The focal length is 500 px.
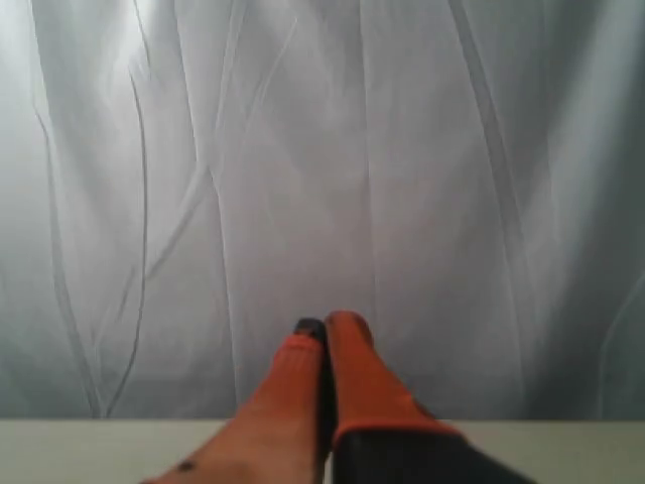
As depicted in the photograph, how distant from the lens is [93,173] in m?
0.818

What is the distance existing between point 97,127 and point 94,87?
0.205 ft

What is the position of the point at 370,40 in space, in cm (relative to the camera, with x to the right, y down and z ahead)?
(7.2, -26.4, 73.2)

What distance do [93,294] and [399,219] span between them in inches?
21.01

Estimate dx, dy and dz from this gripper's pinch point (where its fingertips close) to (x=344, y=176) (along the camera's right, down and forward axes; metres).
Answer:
(0.034, -0.103, 0.655)

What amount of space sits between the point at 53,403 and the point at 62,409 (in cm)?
1.9

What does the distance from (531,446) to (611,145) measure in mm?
435

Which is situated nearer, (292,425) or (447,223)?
(292,425)

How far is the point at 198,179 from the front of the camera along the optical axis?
800mm

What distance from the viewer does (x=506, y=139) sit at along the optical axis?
743 millimetres

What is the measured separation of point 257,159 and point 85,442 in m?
0.468

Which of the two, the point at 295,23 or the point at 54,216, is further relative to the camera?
the point at 54,216

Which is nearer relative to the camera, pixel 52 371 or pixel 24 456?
pixel 24 456

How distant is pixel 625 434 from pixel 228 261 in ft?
2.009

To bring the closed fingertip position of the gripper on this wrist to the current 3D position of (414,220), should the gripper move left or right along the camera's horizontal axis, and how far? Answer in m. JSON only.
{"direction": "right", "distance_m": 0.145}

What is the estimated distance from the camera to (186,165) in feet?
2.617

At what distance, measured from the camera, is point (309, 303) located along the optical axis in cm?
81.6

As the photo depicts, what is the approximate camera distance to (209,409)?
2.829 ft

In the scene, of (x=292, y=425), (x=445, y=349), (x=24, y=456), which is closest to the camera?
(x=292, y=425)

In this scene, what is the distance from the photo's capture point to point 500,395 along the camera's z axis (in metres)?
0.808

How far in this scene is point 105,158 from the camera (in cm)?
81.1

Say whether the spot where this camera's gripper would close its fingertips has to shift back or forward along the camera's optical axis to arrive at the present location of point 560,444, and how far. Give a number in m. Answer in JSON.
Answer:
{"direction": "forward", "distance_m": 0.520}

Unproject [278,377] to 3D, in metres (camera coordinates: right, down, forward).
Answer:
(-0.008, 0.028, 0.088)

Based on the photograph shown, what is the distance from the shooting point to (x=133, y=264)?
2.745 feet

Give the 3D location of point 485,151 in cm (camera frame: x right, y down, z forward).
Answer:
(24.6, -10.4, 74.9)

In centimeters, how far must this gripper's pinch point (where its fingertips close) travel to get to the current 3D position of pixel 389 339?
72.2

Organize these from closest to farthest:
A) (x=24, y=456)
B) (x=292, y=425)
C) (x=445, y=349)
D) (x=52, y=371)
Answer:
1. (x=292, y=425)
2. (x=24, y=456)
3. (x=445, y=349)
4. (x=52, y=371)
